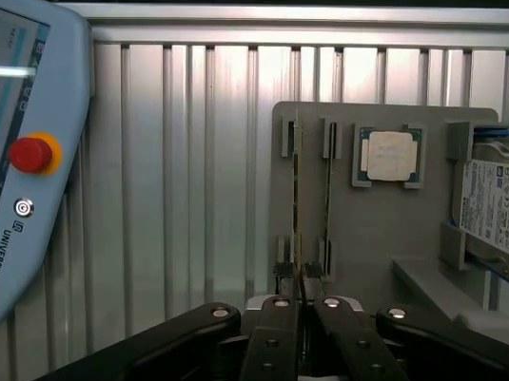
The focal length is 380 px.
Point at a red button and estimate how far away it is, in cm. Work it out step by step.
Pixel: (30, 154)
Opposite edges: (30, 138), (30, 172)
Apparent size = 172 − 138 = 34 px
Real size ≈ 2.8 cm
Distance from the camera = focal length × real size / apparent size = 380 × 2.8 / 34 = 31.3 cm
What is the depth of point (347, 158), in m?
0.34
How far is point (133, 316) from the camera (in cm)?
36.7
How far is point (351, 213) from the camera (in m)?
0.35
